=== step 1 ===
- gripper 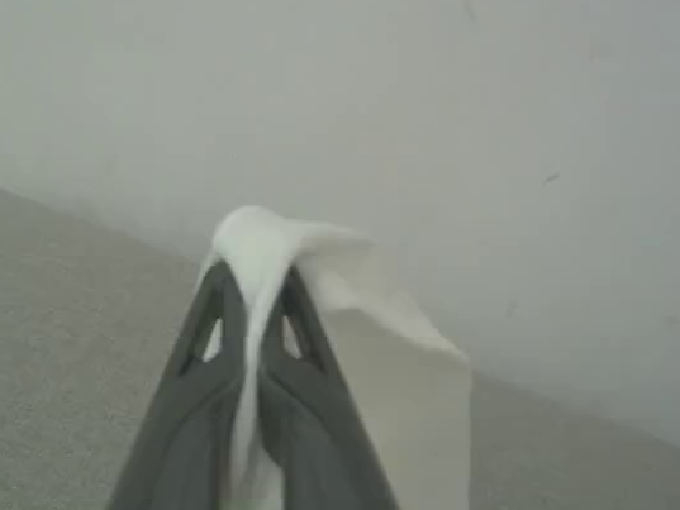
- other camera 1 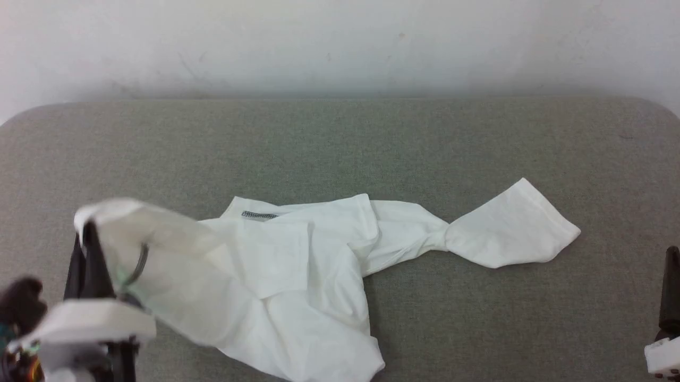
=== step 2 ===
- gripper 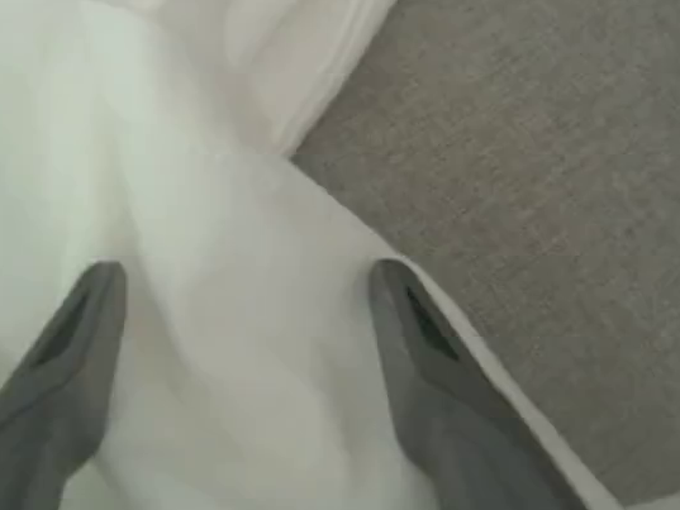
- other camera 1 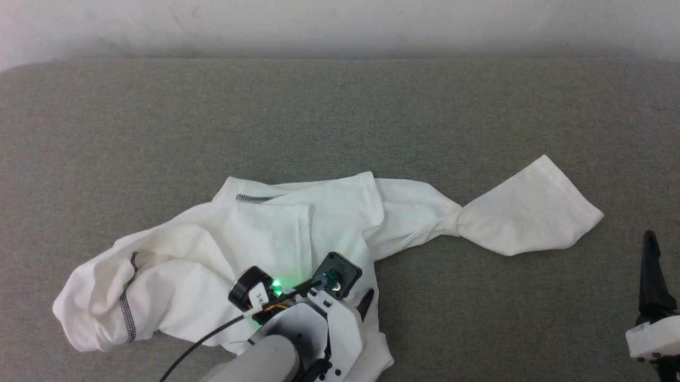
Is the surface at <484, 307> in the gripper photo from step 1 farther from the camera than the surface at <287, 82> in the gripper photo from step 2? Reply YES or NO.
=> YES
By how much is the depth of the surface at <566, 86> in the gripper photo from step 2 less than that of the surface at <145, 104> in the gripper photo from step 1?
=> 40.9 cm
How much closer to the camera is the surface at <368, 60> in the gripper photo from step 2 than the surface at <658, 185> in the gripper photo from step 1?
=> 38.0 cm
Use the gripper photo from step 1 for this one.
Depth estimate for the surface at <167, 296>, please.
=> Around 41.7 cm
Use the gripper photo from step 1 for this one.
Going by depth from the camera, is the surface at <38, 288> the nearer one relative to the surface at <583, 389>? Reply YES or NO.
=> YES
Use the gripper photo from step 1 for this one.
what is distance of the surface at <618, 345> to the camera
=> Around 59.7 cm
